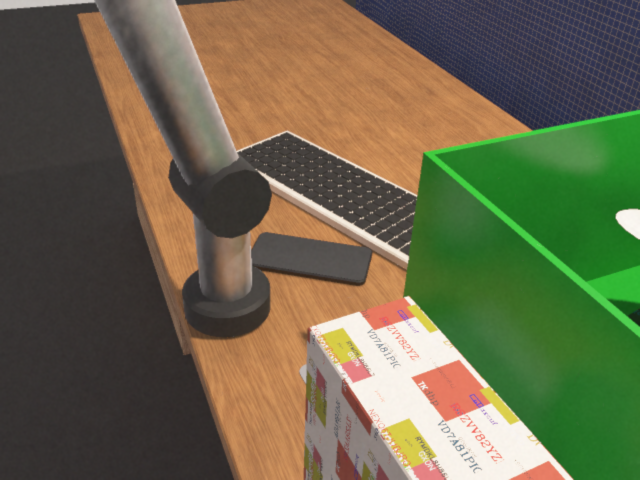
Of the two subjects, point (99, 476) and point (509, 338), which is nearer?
point (509, 338)

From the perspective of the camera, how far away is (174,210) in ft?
2.87

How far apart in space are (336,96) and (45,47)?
3.10 m

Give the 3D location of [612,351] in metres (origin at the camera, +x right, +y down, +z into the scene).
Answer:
(0.183, 0.070, 0.406)

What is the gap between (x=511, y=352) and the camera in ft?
1.66

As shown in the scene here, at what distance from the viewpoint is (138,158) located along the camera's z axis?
987mm

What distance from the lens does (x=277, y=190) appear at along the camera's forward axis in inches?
35.81

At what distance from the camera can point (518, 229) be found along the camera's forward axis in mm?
470

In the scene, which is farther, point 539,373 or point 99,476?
point 99,476

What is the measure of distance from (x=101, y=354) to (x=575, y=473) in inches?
61.43

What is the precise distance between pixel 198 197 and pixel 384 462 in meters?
0.39

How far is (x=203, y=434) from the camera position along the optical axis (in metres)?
1.60

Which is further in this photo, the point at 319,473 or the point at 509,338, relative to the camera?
the point at 509,338

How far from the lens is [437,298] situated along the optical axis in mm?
594

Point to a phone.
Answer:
(311, 258)

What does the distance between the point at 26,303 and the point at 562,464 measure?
182.7cm

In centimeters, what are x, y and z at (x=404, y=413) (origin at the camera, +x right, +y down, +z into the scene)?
(3.2, 6.6, 24.7)

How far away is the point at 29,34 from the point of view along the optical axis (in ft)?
12.74
